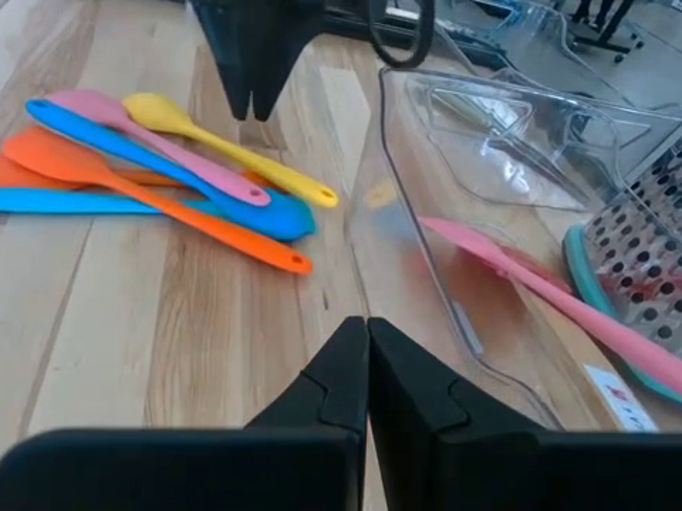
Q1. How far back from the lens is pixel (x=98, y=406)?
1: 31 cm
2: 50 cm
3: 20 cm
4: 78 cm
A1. 3

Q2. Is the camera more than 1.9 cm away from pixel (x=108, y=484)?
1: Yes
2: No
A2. 1

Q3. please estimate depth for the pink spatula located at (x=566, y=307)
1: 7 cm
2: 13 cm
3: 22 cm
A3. 3

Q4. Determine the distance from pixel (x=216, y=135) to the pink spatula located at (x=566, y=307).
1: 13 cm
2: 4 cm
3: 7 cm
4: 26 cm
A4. 4

